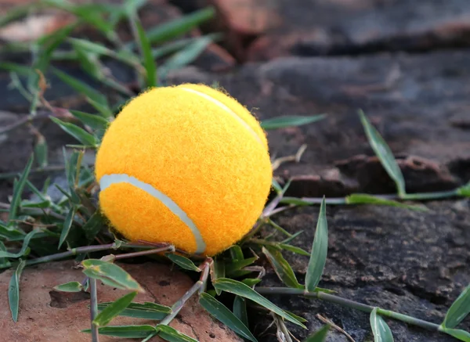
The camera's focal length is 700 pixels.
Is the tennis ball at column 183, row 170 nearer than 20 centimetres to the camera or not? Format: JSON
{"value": false}
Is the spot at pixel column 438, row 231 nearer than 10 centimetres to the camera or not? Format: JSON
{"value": false}
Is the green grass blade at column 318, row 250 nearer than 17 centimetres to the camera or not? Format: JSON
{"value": false}
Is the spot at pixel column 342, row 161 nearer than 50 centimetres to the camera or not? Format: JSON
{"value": true}
